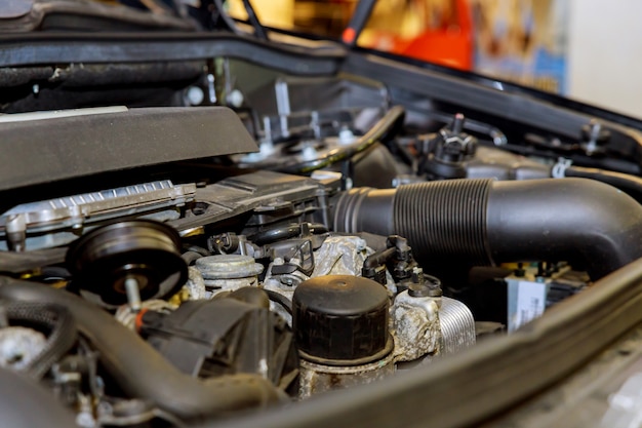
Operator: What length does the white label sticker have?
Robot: 0.057 metres
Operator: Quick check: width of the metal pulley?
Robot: 0.082 metres
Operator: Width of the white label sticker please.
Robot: 0.040 metres
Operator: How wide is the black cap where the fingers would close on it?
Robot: 0.079 metres
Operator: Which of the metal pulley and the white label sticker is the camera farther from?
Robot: the white label sticker
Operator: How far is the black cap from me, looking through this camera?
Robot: 0.800 metres
